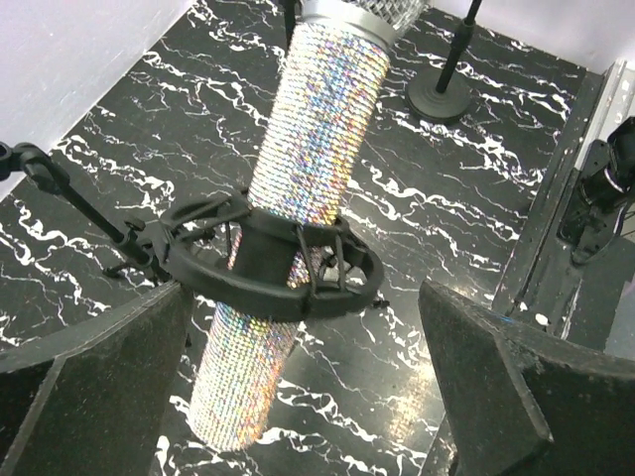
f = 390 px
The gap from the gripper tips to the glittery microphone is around 8.1 cm.
